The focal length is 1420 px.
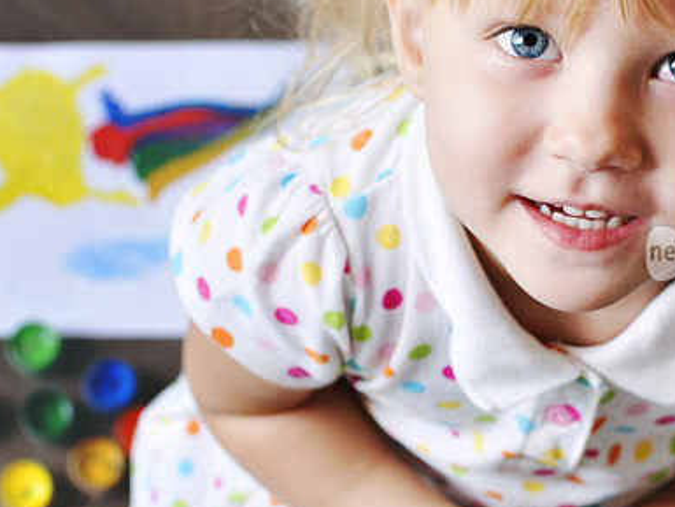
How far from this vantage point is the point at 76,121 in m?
1.14

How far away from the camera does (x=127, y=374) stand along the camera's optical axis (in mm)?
1076

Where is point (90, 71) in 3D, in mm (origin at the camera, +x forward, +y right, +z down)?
(1154, -201, -148)

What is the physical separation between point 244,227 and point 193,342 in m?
0.13

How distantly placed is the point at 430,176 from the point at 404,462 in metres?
0.23

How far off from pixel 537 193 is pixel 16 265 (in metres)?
0.65

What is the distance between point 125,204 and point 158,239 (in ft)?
0.13

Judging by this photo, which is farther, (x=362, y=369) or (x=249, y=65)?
(x=249, y=65)

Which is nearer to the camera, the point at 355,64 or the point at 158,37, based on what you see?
the point at 355,64

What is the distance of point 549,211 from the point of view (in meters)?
0.58

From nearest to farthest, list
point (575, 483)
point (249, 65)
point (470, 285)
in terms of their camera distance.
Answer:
point (470, 285), point (575, 483), point (249, 65)

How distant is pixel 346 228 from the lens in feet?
2.16

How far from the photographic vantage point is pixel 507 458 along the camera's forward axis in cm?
74

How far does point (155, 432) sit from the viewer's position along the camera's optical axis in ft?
3.04

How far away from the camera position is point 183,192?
3.66 feet

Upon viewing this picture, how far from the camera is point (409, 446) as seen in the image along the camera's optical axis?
79cm

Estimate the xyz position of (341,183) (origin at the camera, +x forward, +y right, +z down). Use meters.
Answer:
(0.66, 0.00, -0.03)

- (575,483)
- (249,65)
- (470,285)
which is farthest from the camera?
(249,65)

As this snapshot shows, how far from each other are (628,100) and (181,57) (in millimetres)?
681

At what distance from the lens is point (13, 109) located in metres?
1.15

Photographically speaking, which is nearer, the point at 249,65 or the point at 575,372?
the point at 575,372

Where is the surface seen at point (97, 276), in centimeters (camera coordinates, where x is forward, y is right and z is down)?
(111, -19, 2)
